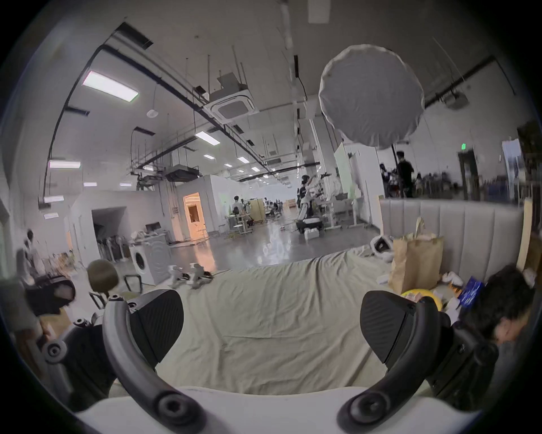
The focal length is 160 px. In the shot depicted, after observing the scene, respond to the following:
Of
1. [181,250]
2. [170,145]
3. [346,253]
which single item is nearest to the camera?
[346,253]

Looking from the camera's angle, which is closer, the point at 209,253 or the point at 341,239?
the point at 341,239

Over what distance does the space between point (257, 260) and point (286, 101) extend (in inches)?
241.40

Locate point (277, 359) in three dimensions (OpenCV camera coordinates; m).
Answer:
(0.020, 0.451, 0.382)

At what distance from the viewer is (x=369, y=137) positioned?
1038mm

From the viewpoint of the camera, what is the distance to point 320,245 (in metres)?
3.051

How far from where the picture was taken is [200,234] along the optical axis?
7.132 m

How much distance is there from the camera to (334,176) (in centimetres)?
558.2

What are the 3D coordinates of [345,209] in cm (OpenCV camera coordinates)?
(259.9, -28.2, 526.7)

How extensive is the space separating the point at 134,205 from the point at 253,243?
564.9 centimetres

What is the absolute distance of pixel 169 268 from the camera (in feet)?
3.647

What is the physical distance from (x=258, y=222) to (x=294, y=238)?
328.7 cm

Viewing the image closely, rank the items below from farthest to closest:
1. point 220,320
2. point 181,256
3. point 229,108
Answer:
point 181,256, point 229,108, point 220,320

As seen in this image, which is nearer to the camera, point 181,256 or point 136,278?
point 136,278

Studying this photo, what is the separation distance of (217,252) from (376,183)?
4.085 metres

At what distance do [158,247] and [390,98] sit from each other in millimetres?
3536

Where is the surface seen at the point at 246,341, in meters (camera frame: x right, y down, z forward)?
(-0.092, 0.464, 0.485)

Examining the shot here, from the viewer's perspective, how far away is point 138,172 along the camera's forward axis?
5420 millimetres

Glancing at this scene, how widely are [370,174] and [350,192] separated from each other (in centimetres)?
111.5

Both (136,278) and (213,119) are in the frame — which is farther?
(213,119)

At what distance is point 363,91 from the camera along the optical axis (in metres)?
0.771

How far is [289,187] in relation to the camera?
7049 millimetres

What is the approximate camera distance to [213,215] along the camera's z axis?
7.043 m
